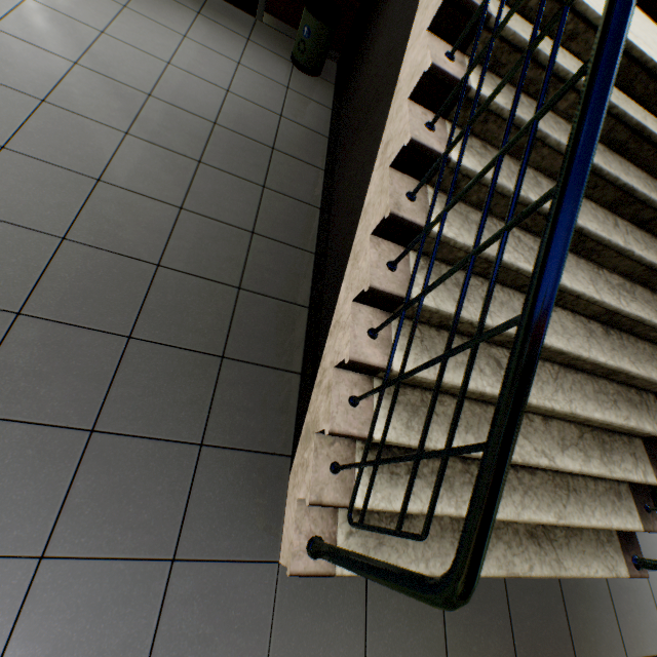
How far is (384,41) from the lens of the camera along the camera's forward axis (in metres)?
2.63

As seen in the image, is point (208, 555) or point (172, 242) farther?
point (172, 242)

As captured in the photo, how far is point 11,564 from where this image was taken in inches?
50.9

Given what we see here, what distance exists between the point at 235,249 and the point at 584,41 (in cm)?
236

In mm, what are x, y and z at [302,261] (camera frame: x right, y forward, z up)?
(-200, 2508, 513)

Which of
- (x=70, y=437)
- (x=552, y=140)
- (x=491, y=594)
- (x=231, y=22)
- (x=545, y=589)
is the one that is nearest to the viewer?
(x=70, y=437)

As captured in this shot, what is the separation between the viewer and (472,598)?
6.44 ft

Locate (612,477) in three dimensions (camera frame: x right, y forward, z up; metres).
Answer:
(1.83, 2.12, -0.96)

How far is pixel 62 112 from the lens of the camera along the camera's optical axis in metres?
2.21

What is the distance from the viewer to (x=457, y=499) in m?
1.80

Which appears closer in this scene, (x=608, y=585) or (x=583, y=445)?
(x=583, y=445)

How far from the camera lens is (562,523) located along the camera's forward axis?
202cm

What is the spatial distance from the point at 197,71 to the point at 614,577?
5103 millimetres

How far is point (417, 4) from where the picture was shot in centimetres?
212

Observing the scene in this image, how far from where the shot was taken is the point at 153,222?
2.15 m

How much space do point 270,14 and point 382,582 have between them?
5081mm

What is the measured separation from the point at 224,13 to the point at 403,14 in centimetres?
228

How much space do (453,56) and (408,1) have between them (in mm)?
1289

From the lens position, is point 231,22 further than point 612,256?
Yes

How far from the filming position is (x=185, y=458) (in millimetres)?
1673

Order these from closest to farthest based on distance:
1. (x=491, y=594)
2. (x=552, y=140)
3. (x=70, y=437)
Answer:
(x=70, y=437) < (x=552, y=140) < (x=491, y=594)

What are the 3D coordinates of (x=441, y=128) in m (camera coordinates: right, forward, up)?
(0.56, 1.61, 0.98)

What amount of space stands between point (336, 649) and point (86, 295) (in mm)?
2223
